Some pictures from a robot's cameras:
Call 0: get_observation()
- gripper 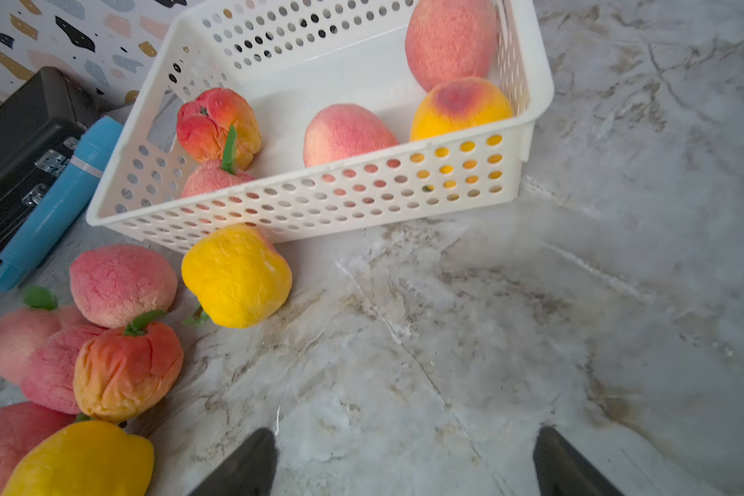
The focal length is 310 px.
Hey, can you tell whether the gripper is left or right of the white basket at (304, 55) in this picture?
right
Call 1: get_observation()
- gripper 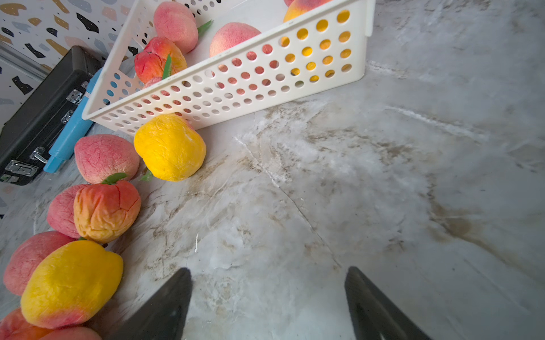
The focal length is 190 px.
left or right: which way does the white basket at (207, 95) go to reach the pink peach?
left
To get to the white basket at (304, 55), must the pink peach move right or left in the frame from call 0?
right
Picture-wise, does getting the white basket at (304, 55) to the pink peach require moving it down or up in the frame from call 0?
down
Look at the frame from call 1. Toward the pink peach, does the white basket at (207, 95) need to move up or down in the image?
down
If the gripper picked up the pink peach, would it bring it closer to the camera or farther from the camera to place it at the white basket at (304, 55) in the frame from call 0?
farther
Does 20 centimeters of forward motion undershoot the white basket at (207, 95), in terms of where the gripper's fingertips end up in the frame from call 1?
no
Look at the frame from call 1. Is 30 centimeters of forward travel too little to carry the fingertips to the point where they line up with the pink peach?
no
